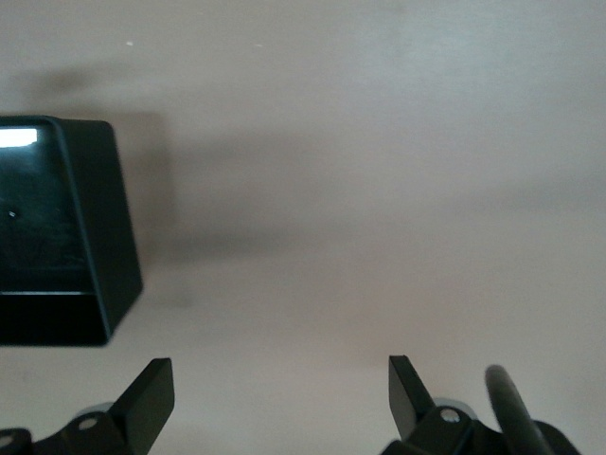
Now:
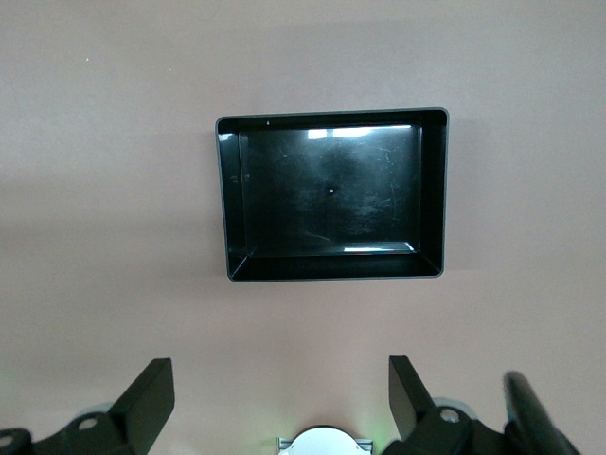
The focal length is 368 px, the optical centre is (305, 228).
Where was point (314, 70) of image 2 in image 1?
[488, 25]
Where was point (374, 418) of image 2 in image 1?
out of view
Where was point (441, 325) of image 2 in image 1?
out of view
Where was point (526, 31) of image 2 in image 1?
out of view
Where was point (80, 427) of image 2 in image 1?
on the gripper
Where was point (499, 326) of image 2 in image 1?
out of view
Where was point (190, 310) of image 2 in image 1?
[304, 372]
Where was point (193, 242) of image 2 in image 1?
[304, 290]
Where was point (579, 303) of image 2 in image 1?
out of view
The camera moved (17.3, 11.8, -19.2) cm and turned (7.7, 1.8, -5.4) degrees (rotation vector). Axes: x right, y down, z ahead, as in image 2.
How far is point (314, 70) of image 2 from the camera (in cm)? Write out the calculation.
Same point in image 1: (488, 25)
Lens distortion: small
Corrected for the turn = (488, 25) rotated by (-7.7, -1.8, 5.4) degrees = (478, 104)
Parallax in x = 478 - 314 = 164 px
Pixels from centre = 478 - 305 = 173 px
Depth = (focal length * move right - pixels from centre * move ahead) / parallax = (368 * 17.3 - 173 * (-19.2)) / 164 = (6366.4 - (-3321.6)) / 164 = 9688 / 164 = 59.1 cm
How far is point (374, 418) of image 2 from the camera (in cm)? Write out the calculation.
Same point in image 1: out of view, so can't triangulate
Depth by eye: about 70.2 cm
